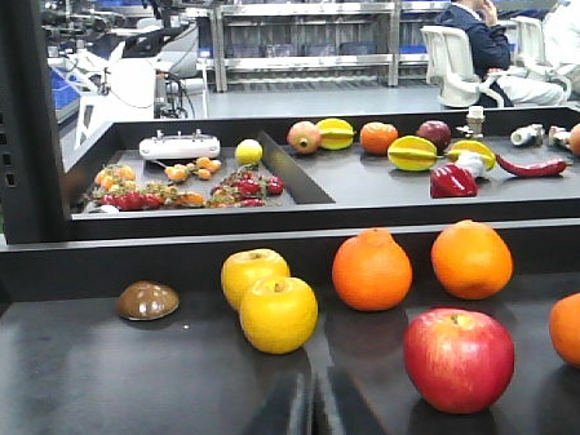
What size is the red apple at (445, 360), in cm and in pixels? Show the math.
Actual size ≈ 9.4 cm
Edge pixels: (404, 360), (513, 360)
Size in the image = 513 − 404 = 109 px
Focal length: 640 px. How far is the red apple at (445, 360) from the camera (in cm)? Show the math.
Depth = focal length × actual size / size in the image = 640 × 9.4 / 109 = 55.2 cm
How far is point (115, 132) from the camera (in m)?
1.523
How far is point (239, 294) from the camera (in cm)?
72.8
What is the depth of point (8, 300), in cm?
79.5
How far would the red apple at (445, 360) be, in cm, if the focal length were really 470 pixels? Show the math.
Depth = focal length × actual size / size in the image = 470 × 9.4 / 109 = 40.5 cm
